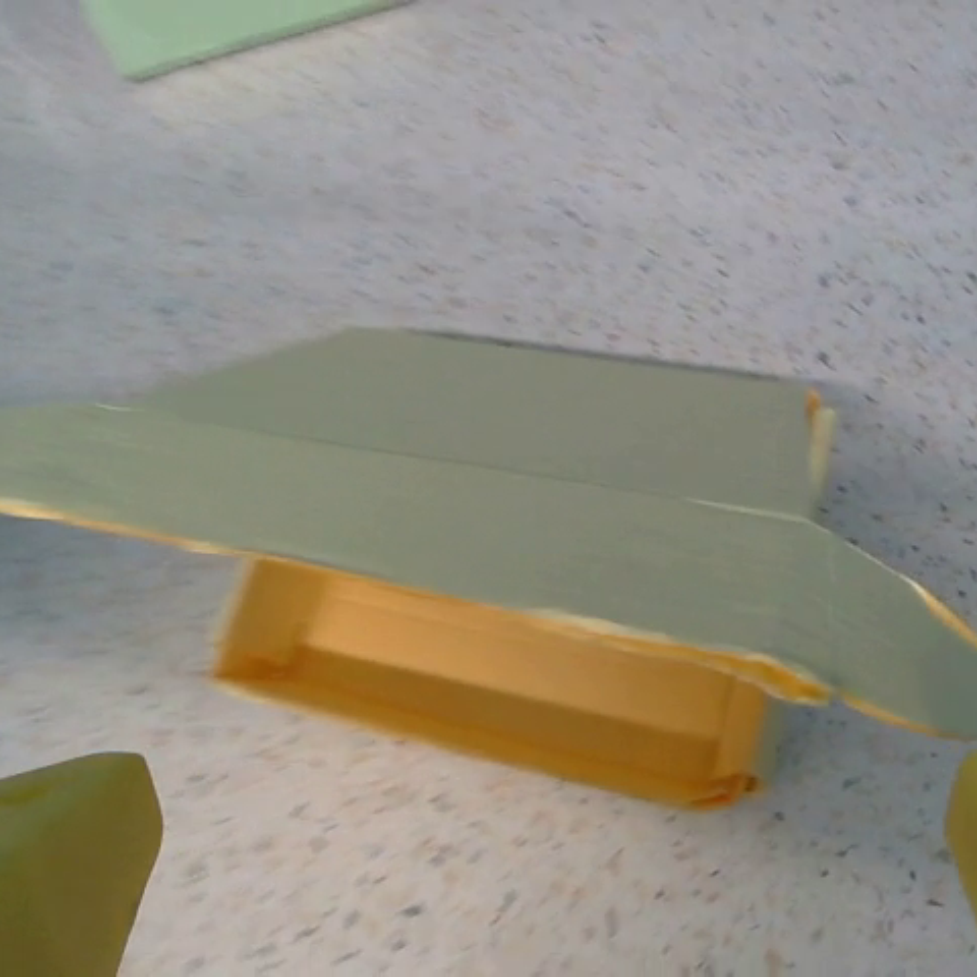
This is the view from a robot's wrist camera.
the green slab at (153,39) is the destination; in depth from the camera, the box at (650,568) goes farther
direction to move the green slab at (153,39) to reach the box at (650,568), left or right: right
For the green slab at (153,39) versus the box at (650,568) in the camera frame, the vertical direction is up.
